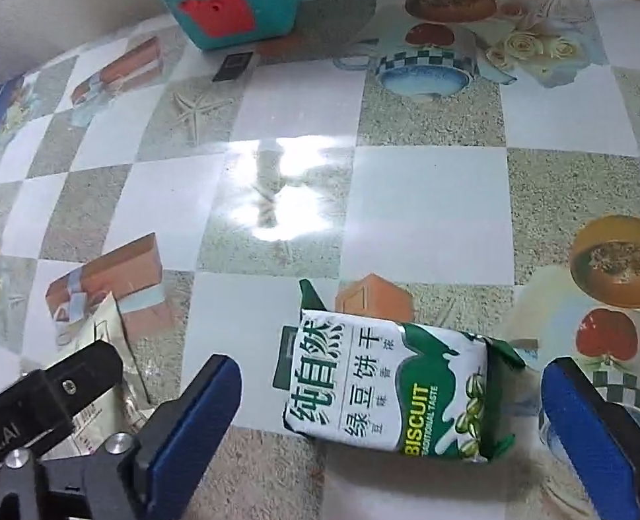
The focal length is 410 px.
Comparing the point at x=370, y=7 with the point at x=550, y=280, the nearer to the camera is the point at x=550, y=280.
The range from the camera to the point at x=604, y=137 is 14.5 cm.
Along the optical axis, the point at x=367, y=254 lies beyond the point at x=353, y=487 by 2.7 cm.
The distance from the point at x=550, y=280 to the point at x=370, y=7 is 18.7 cm.
